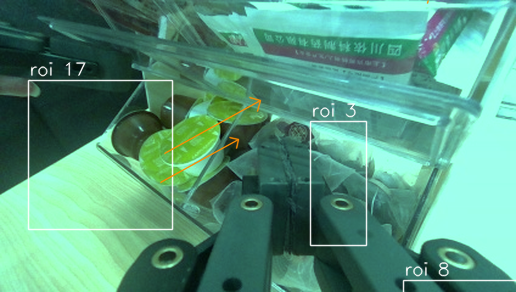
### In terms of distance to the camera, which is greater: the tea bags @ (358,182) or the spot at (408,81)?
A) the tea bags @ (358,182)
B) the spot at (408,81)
A) the tea bags @ (358,182)

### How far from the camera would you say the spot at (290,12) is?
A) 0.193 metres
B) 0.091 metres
B) 0.091 metres

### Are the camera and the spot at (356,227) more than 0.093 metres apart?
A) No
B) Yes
A) No

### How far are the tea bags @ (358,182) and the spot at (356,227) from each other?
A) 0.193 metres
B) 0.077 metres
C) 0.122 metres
C) 0.122 metres

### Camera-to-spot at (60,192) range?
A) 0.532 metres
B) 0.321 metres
B) 0.321 metres

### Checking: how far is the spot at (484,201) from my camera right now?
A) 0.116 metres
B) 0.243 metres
B) 0.243 metres

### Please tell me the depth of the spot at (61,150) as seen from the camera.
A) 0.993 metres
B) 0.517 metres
A) 0.993 metres

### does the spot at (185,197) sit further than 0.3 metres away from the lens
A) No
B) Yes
A) No

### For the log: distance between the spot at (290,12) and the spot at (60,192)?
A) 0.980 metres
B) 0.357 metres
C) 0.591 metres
B) 0.357 metres

